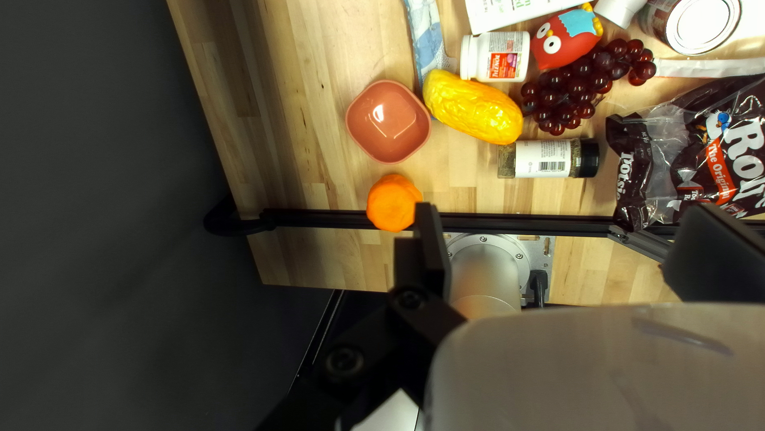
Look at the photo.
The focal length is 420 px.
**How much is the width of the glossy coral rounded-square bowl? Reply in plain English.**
In reality, the glossy coral rounded-square bowl is 9.5cm wide.

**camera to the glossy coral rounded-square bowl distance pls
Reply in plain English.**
The camera sees the glossy coral rounded-square bowl at a depth of 51.3cm.

